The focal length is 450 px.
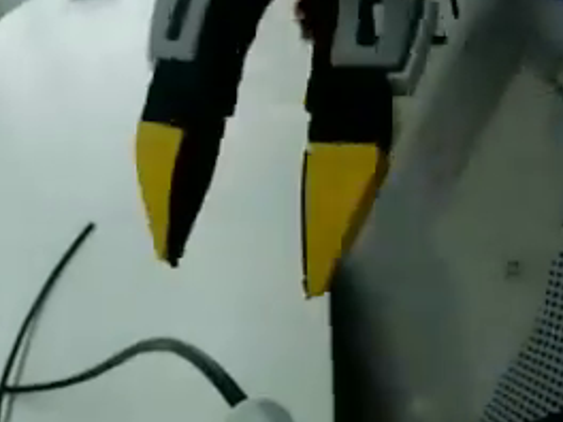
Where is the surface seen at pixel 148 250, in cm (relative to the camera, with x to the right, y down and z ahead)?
(-11.6, 3.3, 38.1)

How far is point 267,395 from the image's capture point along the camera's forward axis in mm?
274

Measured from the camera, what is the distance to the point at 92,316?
1.106ft

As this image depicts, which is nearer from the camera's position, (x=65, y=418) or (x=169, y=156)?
(x=169, y=156)

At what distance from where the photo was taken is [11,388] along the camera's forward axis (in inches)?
11.39

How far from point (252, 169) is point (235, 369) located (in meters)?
0.212

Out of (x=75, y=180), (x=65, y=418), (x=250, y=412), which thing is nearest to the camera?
(x=250, y=412)

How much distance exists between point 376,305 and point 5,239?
1.269 feet

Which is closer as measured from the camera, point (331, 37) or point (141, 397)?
point (331, 37)

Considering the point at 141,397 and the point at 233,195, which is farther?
the point at 233,195

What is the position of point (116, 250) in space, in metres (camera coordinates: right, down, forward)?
(-0.149, 0.033, 0.387)

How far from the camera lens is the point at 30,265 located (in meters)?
0.390

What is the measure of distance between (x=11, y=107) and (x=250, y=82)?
17.57 inches

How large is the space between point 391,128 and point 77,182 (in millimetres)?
437

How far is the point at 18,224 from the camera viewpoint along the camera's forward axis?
438 millimetres

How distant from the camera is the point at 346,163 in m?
0.122

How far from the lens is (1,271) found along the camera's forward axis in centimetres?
39.0

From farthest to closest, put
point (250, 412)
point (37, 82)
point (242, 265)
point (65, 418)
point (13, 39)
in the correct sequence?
point (13, 39) > point (37, 82) > point (242, 265) > point (65, 418) > point (250, 412)

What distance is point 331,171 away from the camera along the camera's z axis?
0.124m

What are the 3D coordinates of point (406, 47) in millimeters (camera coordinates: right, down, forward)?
(34, -46, 116)

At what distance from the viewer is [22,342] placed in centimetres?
32.5

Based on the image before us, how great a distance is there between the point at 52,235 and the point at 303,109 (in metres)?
0.304

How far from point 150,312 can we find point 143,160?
21.9 centimetres
